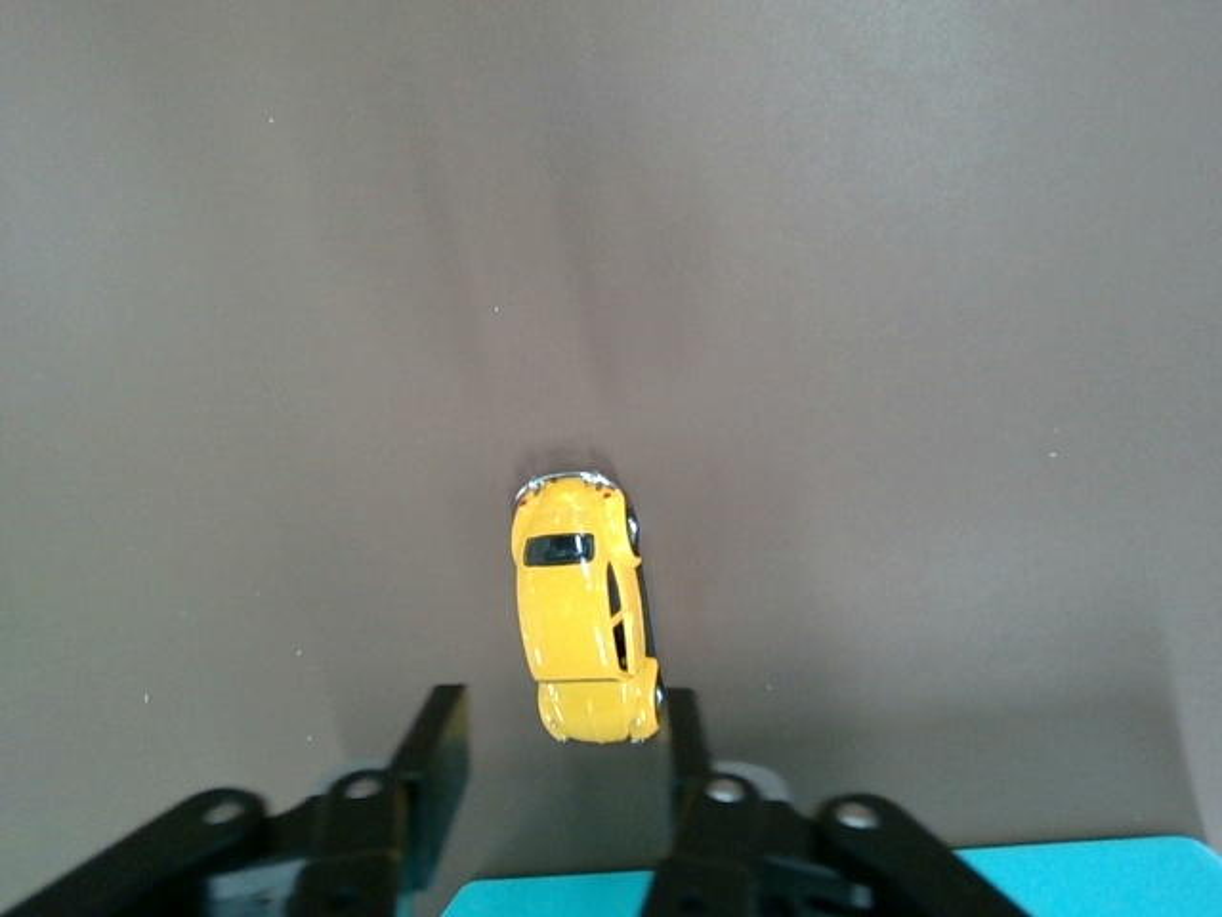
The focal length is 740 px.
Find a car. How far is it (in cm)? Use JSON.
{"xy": [583, 612], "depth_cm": 25.8}
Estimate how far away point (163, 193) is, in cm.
30.0
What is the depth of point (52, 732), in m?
0.368
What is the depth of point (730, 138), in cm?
25.1
